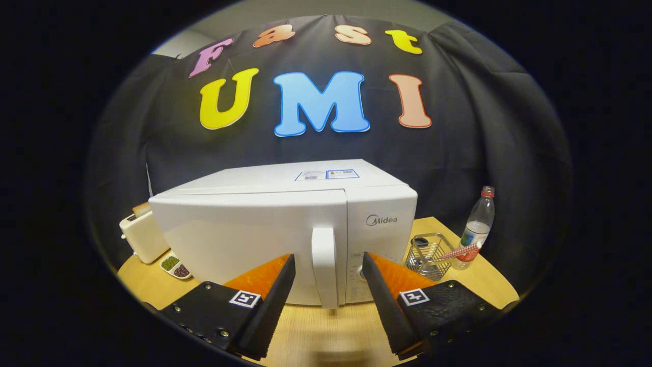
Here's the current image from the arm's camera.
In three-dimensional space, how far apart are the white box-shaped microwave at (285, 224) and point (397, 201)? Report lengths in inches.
4 in.
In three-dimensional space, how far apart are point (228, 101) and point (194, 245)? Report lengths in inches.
26 in.
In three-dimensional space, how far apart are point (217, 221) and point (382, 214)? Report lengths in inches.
7 in.
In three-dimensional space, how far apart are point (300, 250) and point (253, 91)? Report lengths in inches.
27 in.
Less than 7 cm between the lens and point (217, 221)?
No.
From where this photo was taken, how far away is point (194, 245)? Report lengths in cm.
16 cm.
